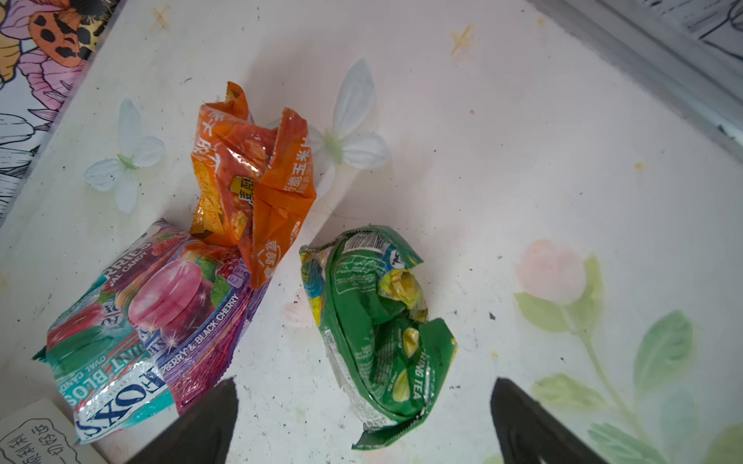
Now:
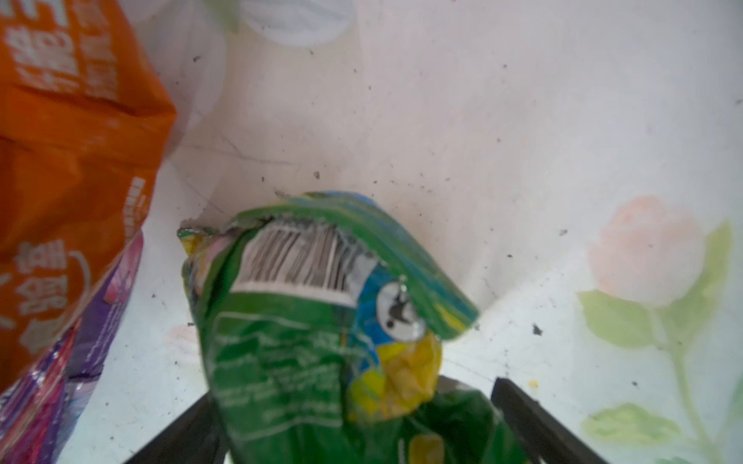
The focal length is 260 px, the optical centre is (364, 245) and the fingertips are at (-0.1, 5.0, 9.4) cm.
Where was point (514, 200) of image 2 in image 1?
[470, 239]
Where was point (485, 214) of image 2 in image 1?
[455, 246]
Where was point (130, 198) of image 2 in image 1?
[294, 229]
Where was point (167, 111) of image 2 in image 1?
[314, 196]
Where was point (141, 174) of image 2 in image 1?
[299, 220]
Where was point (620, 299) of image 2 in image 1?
[540, 299]
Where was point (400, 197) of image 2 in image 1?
[411, 236]
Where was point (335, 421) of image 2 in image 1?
[375, 288]
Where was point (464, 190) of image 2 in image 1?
[443, 233]
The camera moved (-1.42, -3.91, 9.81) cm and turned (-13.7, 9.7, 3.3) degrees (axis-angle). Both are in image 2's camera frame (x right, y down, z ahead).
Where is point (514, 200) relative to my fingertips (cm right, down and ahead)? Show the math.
Same point in image 1: (470, 239)
Lens distortion: small
Without the rotation = (470, 239) rotated by (13.7, -9.7, -3.3) degrees = (422, 172)
Disparity in x = 422 - 514 = -92 px
Pixels from centre = 422 - 364 = 58 px
Depth = (focal length · move right - pixels from centre · move ahead) / disparity = (260 · (-1.42) - 58 · 9.81) / (-92) = (-369.2 - 568.98) / (-92) = -938.18 / (-92) = 10.2 cm
Right of the camera = (x - centre x) · depth / focal length = (514 - 364) · 10.2 / 260 = 5.9 cm
Down from the camera = (y - centre y) · depth / focal length = (200 - 245) · 10.2 / 260 = -1.8 cm
Offset = (right, down, depth) - fingertips = (5.9, -1.8, 10.2) - (-0.1, 5.0, 9.4) = (6.0, -6.8, 0.8) cm
Between the fingers? no
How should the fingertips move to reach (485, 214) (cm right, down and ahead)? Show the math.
Same point in image 1: (455, 246)
Lens distortion: small
Without the rotation = (455, 246) rotated by (13.7, -9.7, -3.3) degrees = (408, 180)
Disparity in x = 408 - 485 = -77 px
Pixels from centre = 408 - 364 = 44 px
Depth = (focal length · move right - pixels from centre · move ahead) / disparity = (260 · (-1.42) - 44 · 9.81) / (-77) = (-369.2 - 431.64) / (-77) = -800.84 / (-77) = 10.4 cm
Right of the camera = (x - centre x) · depth / focal length = (485 - 364) · 10.4 / 260 = 4.8 cm
Down from the camera = (y - centre y) · depth / focal length = (214 - 245) · 10.4 / 260 = -1.2 cm
Offset = (right, down, depth) - fingertips = (4.8, -1.2, 10.4) - (-0.1, 5.0, 9.4) = (4.9, -6.2, 1.0) cm
Between the fingers? no
